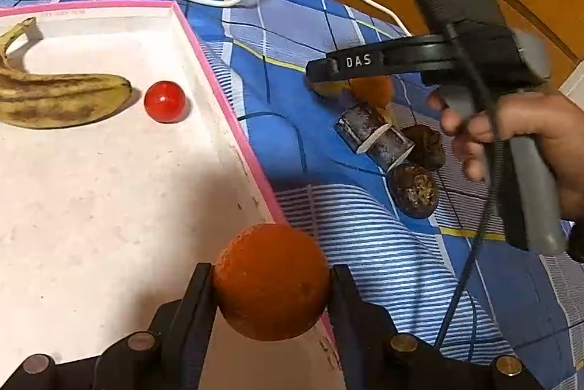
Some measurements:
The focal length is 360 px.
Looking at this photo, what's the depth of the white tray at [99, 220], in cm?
16.1 cm

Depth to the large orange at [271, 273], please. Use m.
0.101 m

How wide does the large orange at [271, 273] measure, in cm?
3.6 cm

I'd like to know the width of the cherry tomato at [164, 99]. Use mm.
25 mm

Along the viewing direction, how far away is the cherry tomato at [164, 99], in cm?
19.8 cm

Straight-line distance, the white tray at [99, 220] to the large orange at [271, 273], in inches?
4.1 in

